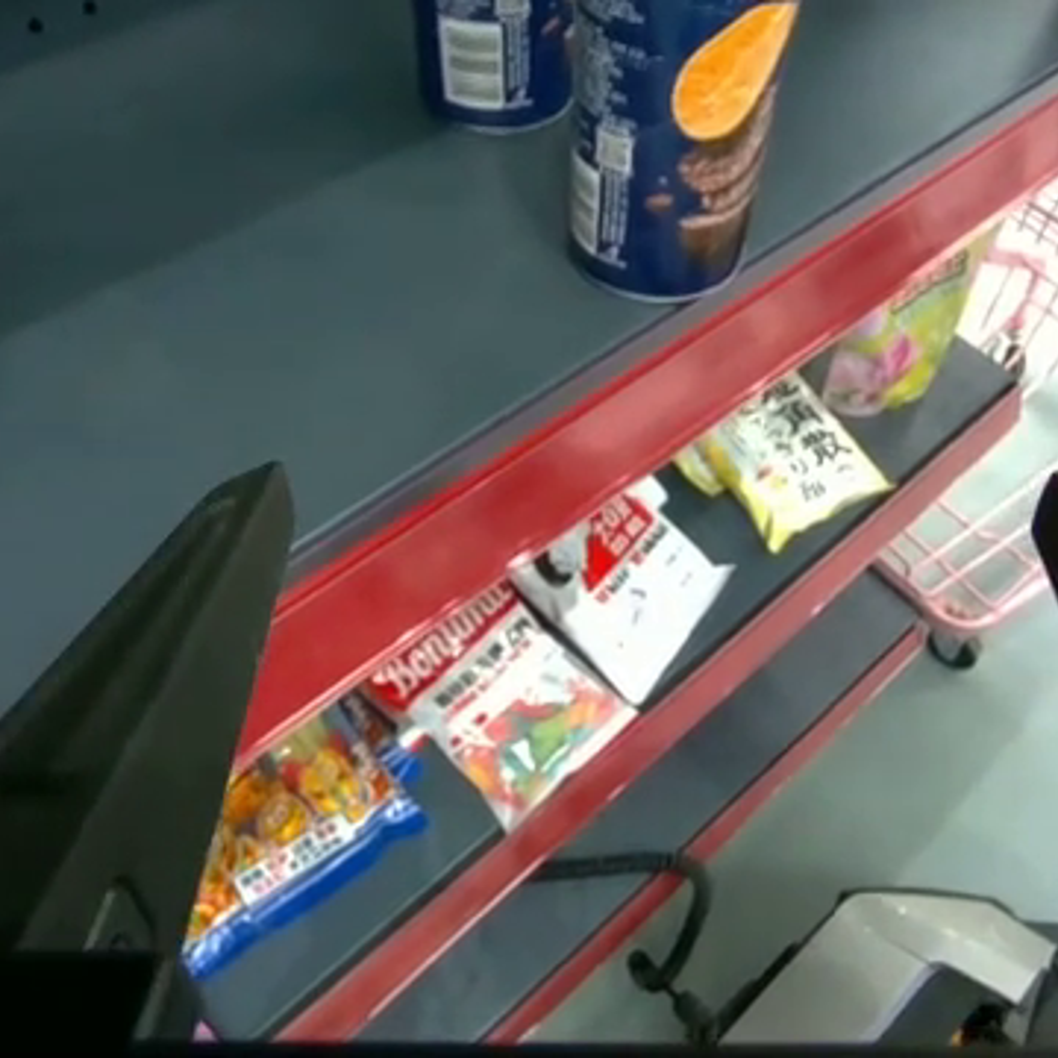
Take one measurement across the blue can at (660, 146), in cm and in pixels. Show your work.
Physical span ~ 6.2 cm
Endpoints: (575, 143), (763, 151)
Span in the image = sqrt((763 - 575)**2 + (151 - 143)**2) = 188 px
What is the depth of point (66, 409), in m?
0.31
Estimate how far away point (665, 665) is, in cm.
72.8
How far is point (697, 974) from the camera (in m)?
1.11
